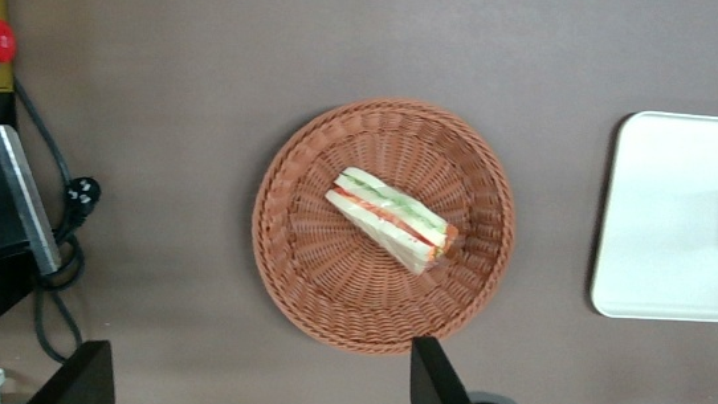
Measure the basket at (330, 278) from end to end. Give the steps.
Actual span ≈ 29.2 cm
Endpoints: (253, 225), (513, 225)
Apparent span = 513 − 253 = 260 px
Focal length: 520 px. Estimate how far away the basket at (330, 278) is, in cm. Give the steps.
Depth = focal length × actual span ÷ apparent span = 520 × 29.2 ÷ 260 = 58.4 cm
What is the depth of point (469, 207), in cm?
61.7
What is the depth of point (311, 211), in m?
0.607
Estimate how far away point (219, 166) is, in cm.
60.1
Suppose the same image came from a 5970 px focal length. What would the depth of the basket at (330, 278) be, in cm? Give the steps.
Depth = focal length × actual span ÷ apparent span = 5970 × 29.2 ÷ 260 = 670.5 cm
